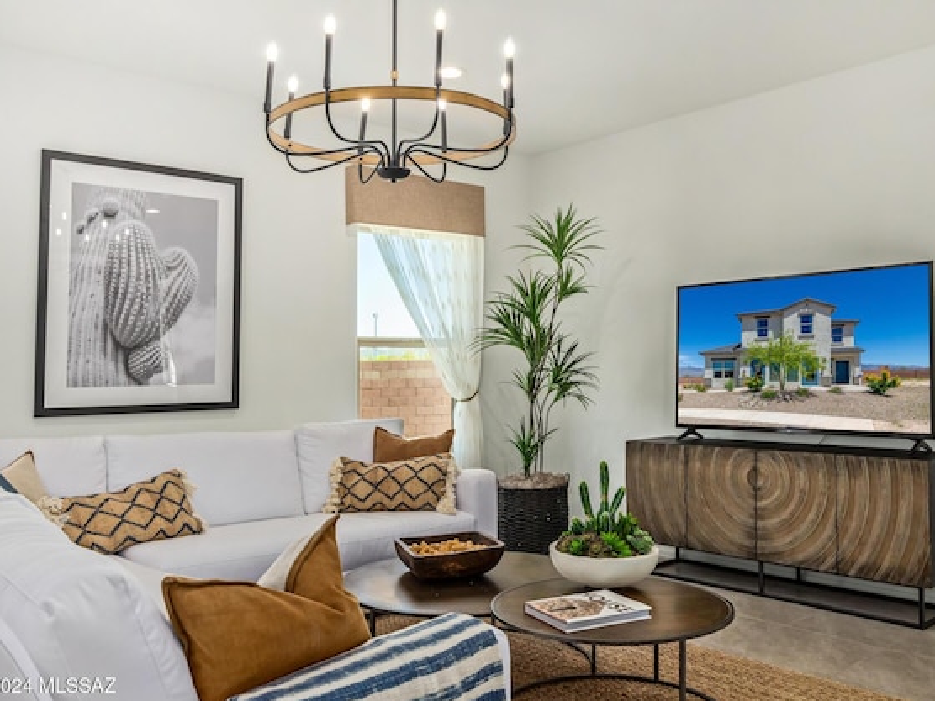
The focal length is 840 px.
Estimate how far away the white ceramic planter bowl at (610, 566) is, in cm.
265.8
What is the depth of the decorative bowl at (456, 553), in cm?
287.5
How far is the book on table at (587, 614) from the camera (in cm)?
242.2
